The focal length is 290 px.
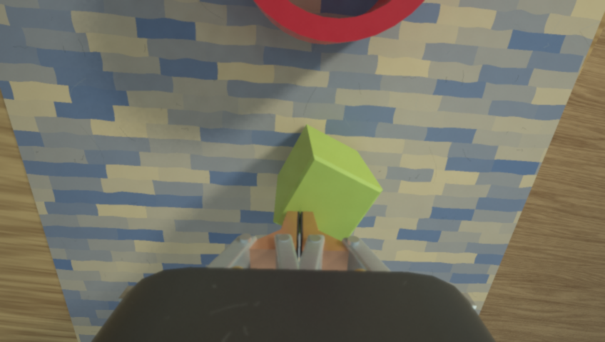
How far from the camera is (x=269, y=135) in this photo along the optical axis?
188 millimetres

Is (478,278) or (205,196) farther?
(478,278)

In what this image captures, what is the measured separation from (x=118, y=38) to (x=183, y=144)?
0.221 feet

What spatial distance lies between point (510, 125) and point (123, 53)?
0.798ft

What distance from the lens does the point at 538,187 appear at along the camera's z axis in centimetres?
114.6

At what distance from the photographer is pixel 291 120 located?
185 millimetres

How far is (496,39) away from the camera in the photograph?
6.77 inches

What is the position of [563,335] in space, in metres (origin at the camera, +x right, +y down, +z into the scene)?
(1.322, 0.834, 1.482)

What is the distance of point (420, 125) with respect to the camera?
190mm

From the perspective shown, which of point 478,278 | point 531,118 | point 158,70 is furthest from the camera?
point 478,278

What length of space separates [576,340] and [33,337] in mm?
2187

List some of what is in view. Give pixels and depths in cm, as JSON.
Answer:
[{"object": "block", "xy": [325, 184], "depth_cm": 13.6}]

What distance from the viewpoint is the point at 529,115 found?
190 millimetres

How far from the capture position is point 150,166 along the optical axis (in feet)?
0.634

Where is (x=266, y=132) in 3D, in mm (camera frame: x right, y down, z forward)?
(-23, -25, 188)

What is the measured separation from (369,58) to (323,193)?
0.090 meters

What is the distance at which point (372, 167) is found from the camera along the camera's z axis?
0.200 m

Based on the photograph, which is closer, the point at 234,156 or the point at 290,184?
the point at 290,184
